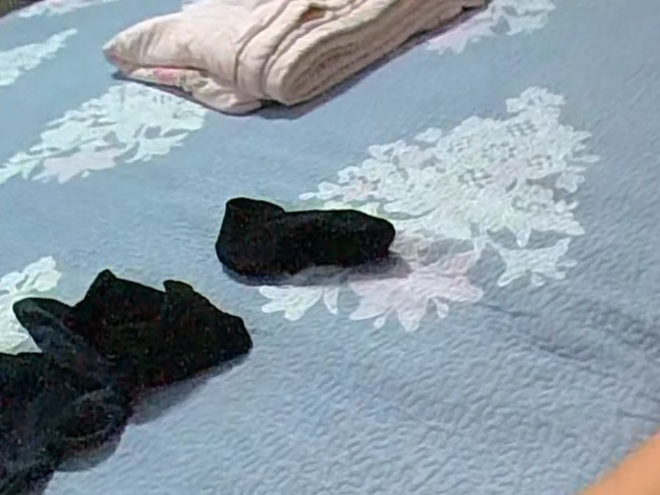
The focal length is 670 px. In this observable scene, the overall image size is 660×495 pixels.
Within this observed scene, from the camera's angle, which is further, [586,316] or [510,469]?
[586,316]

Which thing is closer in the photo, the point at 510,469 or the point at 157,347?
the point at 510,469

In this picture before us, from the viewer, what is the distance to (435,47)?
34.84 inches

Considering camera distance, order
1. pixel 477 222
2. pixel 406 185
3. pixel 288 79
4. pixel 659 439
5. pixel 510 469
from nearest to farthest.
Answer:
pixel 659 439 → pixel 510 469 → pixel 477 222 → pixel 406 185 → pixel 288 79

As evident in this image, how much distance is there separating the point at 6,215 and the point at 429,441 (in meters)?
0.528

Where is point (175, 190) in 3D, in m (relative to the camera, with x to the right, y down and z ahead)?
(-0.170, -0.062, 0.727)

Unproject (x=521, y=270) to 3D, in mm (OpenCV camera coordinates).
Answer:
(148, 17, 526)

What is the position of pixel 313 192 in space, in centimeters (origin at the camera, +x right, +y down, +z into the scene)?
(-1.6, -5.5, 66.6)

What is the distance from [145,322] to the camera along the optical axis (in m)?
0.520

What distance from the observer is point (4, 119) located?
103.1cm

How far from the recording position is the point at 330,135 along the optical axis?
0.742 meters

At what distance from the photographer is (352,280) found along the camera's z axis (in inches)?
22.44

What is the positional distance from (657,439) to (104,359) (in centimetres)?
37.3

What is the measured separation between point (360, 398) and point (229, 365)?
0.358ft

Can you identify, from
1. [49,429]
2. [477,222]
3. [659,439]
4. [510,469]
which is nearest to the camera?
[659,439]

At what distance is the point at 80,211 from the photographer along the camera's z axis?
71.5 cm

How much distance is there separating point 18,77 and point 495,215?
75.7 cm

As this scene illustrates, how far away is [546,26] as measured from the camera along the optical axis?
893 mm

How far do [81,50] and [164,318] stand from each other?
2.066 feet

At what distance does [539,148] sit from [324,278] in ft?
0.841

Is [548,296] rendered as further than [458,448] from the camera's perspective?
Yes

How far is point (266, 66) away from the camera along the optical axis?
2.524ft

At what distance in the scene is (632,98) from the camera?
711 millimetres
